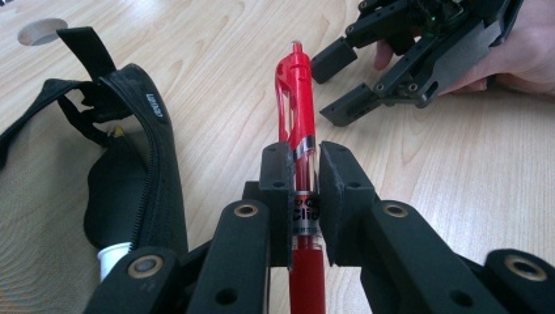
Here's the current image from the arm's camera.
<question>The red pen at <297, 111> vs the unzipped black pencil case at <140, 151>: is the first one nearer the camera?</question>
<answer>Yes.</answer>
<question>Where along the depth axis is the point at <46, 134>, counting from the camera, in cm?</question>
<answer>23</answer>
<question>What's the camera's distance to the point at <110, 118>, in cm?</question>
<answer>21</answer>
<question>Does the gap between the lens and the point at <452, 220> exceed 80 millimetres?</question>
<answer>Yes.</answer>
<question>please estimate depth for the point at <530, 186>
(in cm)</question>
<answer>20</answer>
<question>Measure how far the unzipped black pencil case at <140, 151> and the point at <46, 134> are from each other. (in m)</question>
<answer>0.09</answer>
